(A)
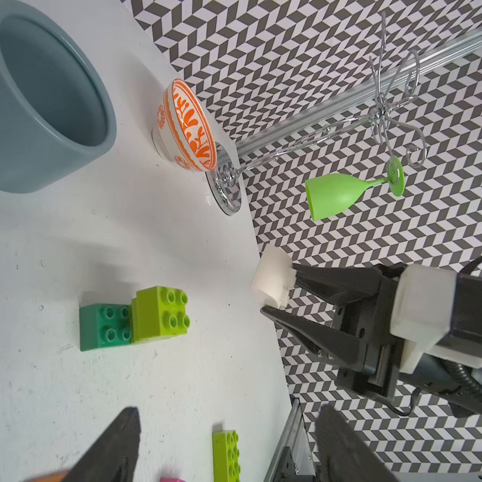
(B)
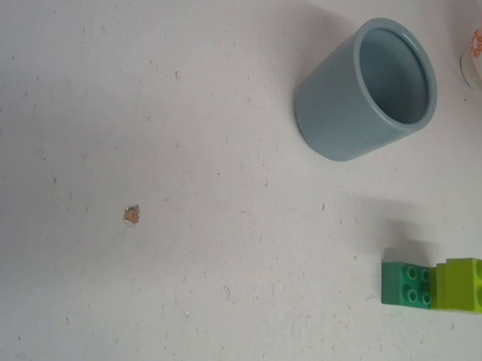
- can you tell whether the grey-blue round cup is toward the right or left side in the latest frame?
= right
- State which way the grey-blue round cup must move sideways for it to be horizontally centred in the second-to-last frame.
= right
